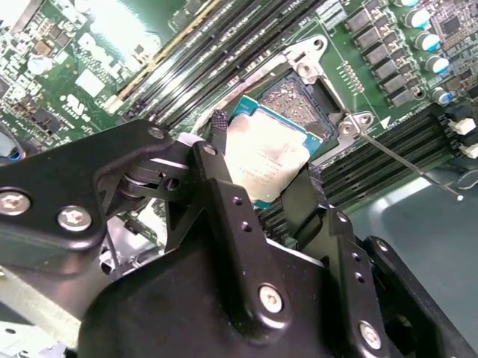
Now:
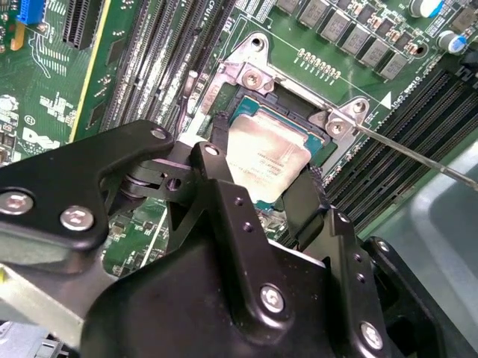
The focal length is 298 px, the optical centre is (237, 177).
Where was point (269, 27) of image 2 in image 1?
[331, 35]
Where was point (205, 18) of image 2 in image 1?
[290, 8]
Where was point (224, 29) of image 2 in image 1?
[299, 23]
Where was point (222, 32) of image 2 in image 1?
[296, 24]
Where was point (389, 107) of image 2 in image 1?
[384, 127]
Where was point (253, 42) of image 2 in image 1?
[315, 41]
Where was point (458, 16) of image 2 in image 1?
[451, 80]
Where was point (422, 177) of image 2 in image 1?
[385, 188]
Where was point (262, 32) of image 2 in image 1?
[325, 37]
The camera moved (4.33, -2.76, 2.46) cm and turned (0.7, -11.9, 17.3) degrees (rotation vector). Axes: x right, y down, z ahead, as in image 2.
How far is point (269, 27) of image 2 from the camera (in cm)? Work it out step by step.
Same point in image 1: (331, 35)
Lens distortion: small
Corrected for the turn = (331, 35) rotated by (-0.7, 11.9, -17.3) degrees = (351, -4)
Shift in x = 351 - 269 = 82 px
Pixels from centre = 351 - 237 = 114 px
Depth = (focal length · move right - pixels from centre · move ahead) / shift = (298 · 4.33 - 114 · 2.46) / 82 = (1290.34 - 280.44) / 82 = 1009.9 / 82 = 12.3 cm
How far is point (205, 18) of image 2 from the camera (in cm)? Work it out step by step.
Same point in image 1: (290, 8)
Lens distortion: small
Corrected for the turn = (290, 8) rotated by (-0.7, 11.9, -17.3) degrees = (300, -12)
Shift in x = 300 - 205 = 95 px
Pixels from centre = 300 - 237 = 63 px
Depth = (focal length · move right - pixels from centre · move ahead) / shift = (298 · 4.33 - 63 · 2.46) / 95 = (1290.34 - 154.98) / 95 = 1135.36 / 95 = 12.0 cm
